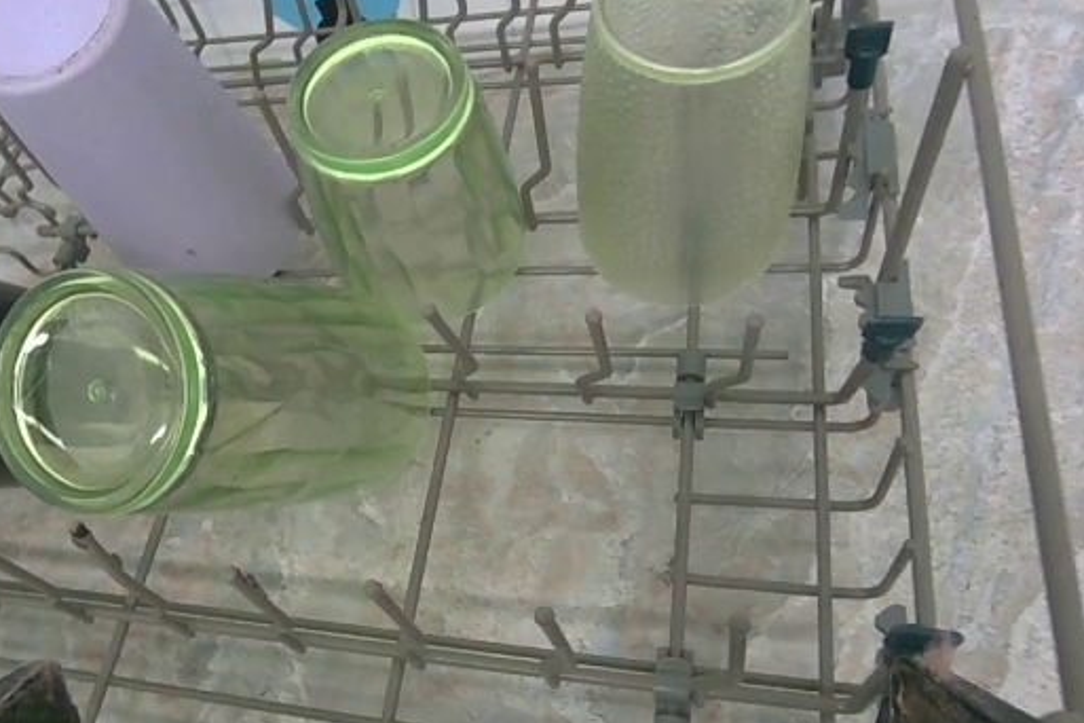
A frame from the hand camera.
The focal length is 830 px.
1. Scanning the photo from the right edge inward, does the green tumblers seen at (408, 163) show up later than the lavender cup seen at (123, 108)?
no
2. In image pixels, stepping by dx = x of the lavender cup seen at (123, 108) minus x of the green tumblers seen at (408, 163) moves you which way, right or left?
left
